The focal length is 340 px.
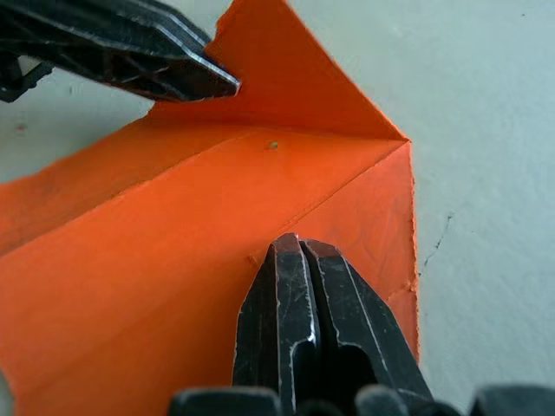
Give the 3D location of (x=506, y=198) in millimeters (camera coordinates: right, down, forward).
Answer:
(79, -3, 116)

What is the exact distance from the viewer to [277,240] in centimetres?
9.1

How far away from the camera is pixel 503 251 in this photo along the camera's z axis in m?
0.107

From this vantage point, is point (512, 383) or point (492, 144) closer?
point (512, 383)

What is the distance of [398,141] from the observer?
4.93 inches

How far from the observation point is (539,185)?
0.117m

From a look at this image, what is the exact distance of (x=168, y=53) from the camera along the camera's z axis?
0.338ft

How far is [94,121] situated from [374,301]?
14.2 cm

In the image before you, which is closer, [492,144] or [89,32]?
[89,32]

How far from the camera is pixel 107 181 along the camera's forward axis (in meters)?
0.123

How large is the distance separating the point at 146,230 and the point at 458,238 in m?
0.102

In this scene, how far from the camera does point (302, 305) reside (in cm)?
6.5

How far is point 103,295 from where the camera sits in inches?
3.97

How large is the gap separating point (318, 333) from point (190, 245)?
0.059 meters

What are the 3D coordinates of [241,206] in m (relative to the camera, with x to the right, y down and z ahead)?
(-0.012, 0.000, 0.115)

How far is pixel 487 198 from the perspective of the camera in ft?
0.382

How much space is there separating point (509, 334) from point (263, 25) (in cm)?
11.5

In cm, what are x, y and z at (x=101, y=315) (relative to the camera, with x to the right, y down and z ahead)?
(-5.1, 3.2, 9.8)

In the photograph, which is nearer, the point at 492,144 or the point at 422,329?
the point at 422,329

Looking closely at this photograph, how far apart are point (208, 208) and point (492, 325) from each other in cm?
9.4

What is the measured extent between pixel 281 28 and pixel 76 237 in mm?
93
